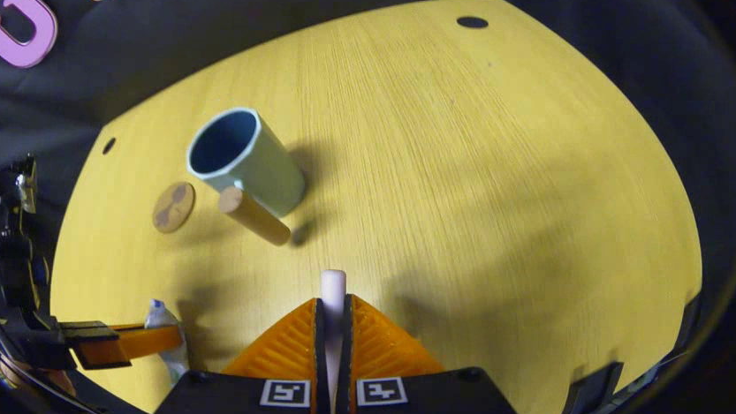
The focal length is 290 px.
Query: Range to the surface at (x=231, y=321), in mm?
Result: 229
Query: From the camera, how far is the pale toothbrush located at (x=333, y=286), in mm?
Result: 142
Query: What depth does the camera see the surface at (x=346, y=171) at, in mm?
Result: 272
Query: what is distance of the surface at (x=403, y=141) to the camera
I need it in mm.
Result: 271
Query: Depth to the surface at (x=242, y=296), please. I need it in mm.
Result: 239
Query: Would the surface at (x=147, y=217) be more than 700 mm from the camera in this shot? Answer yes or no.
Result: no
